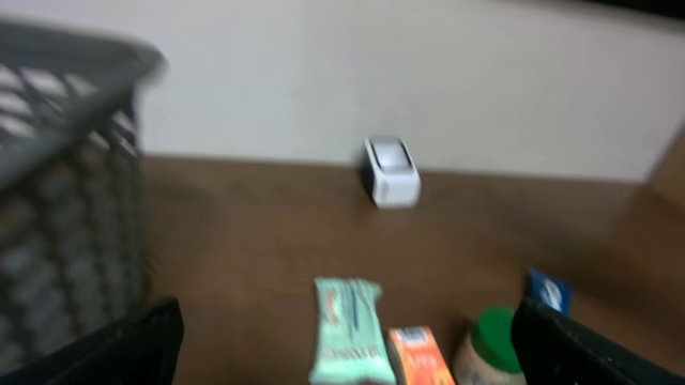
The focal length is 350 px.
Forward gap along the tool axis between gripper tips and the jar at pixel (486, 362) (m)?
0.160
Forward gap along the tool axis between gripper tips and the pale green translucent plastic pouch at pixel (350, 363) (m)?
0.175
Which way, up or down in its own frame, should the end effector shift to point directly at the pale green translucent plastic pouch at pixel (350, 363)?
down
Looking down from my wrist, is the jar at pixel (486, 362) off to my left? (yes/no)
No.
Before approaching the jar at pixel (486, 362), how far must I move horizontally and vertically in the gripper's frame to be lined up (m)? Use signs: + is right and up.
0.138, -0.224
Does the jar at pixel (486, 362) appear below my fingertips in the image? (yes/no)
Yes.
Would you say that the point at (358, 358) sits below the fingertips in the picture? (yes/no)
Yes.
